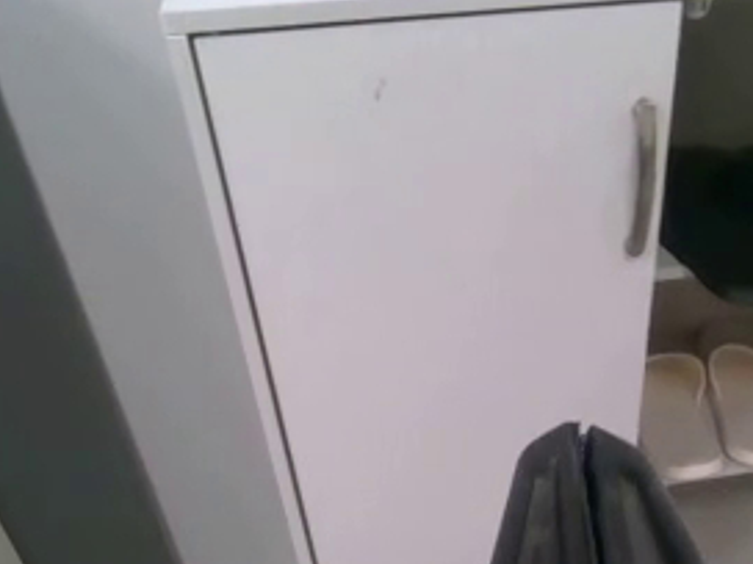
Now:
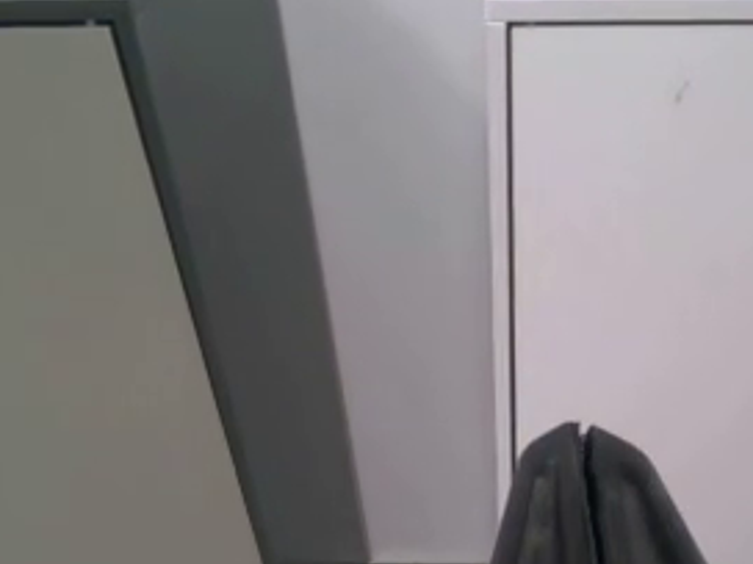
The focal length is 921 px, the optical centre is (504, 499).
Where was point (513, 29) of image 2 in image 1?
[196, 40]
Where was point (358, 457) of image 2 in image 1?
[158, 493]
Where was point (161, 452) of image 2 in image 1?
out of view
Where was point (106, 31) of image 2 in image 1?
out of view
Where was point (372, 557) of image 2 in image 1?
out of view
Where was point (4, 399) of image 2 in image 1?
out of view
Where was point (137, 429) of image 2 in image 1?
out of view
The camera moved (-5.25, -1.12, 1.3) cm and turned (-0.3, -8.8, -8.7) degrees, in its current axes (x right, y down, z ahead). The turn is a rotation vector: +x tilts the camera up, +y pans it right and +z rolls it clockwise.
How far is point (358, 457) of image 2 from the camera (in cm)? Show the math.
In image 1: (158, 493)
Lens distortion: small
Without the rotation = (158, 493) rotated by (0.3, 8.8, 8.7) degrees = (316, 449)
Disparity in x = 316 - 358 = -42 px
Pixels from centre = 316 - 504 = -188 px
Depth = (focal length · move right - pixels from centre · move ahead) / disparity = (921 · (-5.25) - (-188) · 1.3) / (-42) = (-4835.25 - (-244.4)) / (-42) = -4590.85 / (-42) = 109.3 cm
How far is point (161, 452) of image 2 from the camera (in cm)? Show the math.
In image 1: out of view, so can't triangulate
Depth by eye ≈ 67.9 cm
